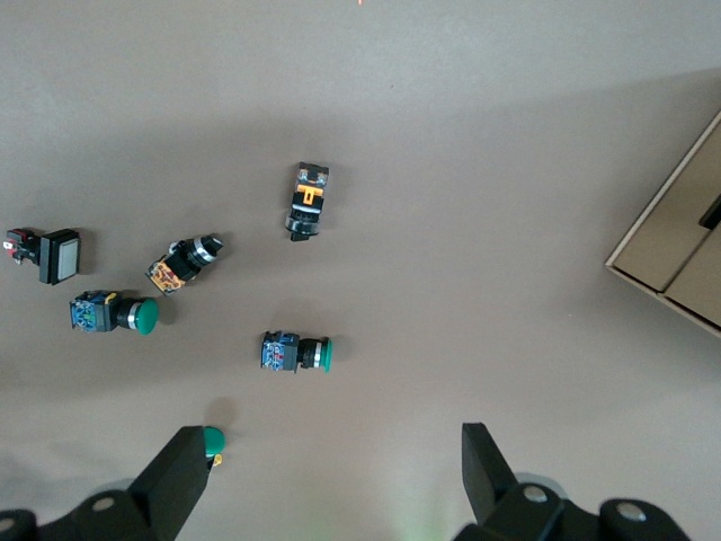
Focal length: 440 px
<question>Under 64 cm from my fingertips to the cardboard box at (676, 249)?</question>
<answer>Yes.</answer>
